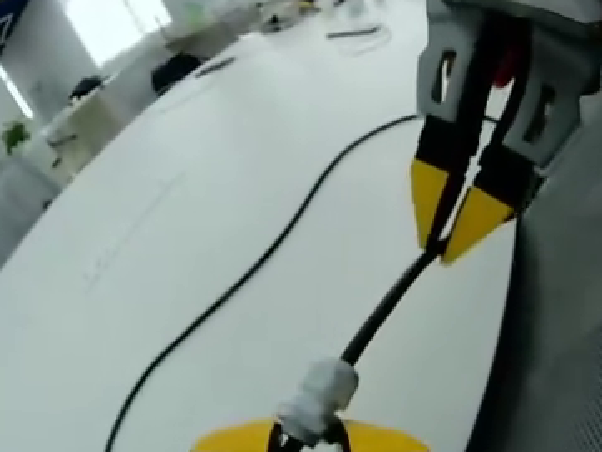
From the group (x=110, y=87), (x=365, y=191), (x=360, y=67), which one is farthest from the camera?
(x=110, y=87)

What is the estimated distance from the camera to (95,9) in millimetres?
2674

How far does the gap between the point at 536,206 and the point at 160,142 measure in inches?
32.28

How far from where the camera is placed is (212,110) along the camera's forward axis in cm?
85.1

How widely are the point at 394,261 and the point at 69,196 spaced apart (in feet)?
3.109

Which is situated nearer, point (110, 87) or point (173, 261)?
point (173, 261)

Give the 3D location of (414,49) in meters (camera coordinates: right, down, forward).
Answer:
(0.268, -0.432, 0.742)

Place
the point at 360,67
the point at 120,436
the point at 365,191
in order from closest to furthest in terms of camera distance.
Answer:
the point at 120,436 < the point at 365,191 < the point at 360,67

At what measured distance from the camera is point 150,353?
0.363m

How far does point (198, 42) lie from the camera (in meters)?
2.487

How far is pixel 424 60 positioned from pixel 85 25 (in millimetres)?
4267

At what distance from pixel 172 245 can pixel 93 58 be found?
408.8cm

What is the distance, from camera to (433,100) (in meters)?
0.146

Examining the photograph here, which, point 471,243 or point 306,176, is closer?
point 471,243

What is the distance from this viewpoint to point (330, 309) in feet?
1.077

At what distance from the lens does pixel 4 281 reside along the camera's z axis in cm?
70.7

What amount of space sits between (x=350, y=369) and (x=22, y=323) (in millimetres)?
716

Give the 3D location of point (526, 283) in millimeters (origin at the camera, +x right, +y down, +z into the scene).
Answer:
(207, 48, 274)

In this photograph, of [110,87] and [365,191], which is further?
[110,87]

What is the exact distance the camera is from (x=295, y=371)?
294mm

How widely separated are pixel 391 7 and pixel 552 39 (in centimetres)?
133.6

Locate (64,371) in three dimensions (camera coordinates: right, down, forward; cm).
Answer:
(-34.3, 19.8, 39.0)

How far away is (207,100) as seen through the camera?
0.932m
